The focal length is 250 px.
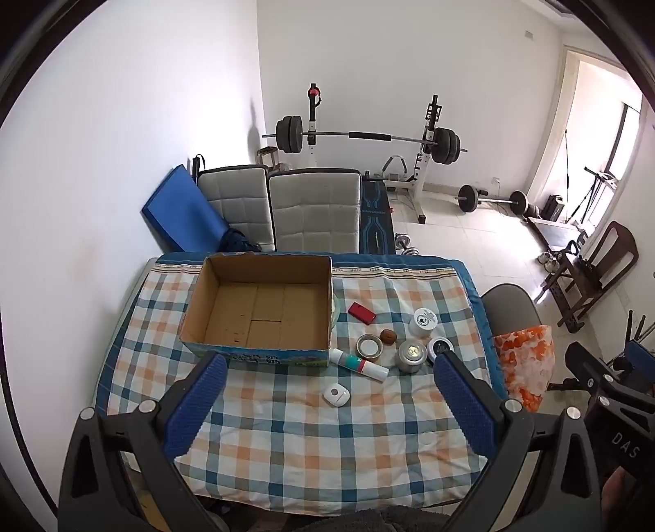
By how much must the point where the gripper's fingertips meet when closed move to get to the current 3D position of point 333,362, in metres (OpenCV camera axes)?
(0.009, 0.154, 0.418)

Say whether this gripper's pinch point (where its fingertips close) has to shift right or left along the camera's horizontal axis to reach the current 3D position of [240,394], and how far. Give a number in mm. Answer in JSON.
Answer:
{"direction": "left", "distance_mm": 196}

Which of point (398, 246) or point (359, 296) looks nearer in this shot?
point (359, 296)

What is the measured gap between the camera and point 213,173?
101.0cm

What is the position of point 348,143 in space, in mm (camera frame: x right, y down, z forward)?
(171, -1227, 2031)

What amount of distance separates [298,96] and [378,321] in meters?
2.078

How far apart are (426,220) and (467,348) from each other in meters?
1.756

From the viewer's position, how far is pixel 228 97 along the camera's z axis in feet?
3.895

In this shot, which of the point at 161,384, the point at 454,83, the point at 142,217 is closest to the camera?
the point at 161,384

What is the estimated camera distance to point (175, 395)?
77 millimetres

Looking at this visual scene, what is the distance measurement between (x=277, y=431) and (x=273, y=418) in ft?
0.095

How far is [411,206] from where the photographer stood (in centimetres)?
222.0

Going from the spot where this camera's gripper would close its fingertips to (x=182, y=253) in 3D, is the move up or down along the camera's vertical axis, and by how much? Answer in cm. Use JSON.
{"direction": "up", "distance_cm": 12.4}

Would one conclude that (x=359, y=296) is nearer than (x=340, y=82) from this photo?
Yes

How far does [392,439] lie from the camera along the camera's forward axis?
42.8 cm

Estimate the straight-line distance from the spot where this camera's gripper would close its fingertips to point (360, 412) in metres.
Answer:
0.424

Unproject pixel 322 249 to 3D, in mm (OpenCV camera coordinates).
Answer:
(-34, -141, 1175)

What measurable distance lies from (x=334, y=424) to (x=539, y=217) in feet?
10.544

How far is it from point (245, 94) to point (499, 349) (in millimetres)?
2094

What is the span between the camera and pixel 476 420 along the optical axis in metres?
0.072

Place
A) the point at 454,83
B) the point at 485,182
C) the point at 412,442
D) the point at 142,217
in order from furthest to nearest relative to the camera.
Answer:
the point at 485,182 → the point at 454,83 → the point at 142,217 → the point at 412,442

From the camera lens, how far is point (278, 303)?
65.0cm

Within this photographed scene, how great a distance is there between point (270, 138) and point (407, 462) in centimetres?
248.8

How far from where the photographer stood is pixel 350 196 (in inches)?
39.18

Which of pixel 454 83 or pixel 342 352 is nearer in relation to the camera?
pixel 342 352

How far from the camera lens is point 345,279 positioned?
0.702 metres

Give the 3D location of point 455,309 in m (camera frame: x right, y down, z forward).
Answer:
(0.343, 0.082, 0.621)
